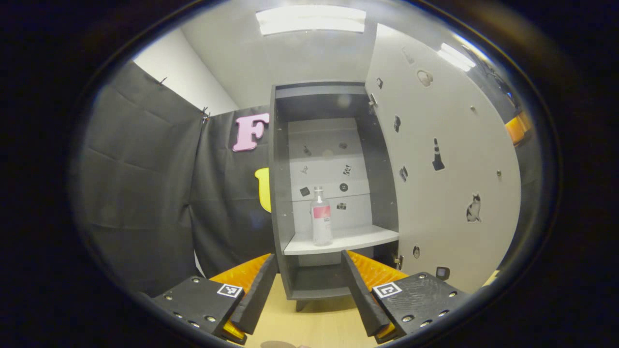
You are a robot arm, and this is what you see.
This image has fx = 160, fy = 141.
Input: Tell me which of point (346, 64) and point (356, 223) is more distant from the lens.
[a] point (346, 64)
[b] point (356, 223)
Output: [a] point (346, 64)
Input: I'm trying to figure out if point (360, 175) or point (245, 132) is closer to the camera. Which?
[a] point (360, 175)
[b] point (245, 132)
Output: [a] point (360, 175)
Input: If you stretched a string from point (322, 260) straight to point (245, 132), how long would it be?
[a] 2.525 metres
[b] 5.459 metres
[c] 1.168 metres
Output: [c] 1.168 metres
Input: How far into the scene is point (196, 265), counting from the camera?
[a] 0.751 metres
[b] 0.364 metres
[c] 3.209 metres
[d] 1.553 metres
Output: [a] 0.751 metres
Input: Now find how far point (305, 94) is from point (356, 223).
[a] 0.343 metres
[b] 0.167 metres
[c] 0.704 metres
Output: [c] 0.704 metres
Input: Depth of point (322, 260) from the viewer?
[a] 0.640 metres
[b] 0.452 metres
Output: [a] 0.640 metres
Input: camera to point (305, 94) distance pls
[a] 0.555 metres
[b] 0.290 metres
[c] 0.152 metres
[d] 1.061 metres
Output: [a] 0.555 metres
